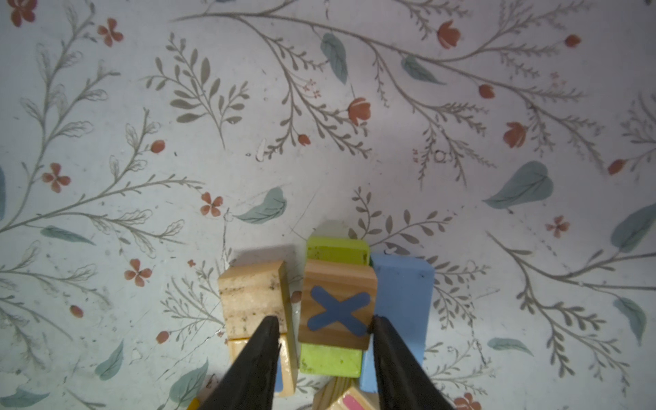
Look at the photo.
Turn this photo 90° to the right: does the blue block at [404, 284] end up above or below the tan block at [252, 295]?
Below.
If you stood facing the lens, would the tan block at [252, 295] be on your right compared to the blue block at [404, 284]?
Yes.
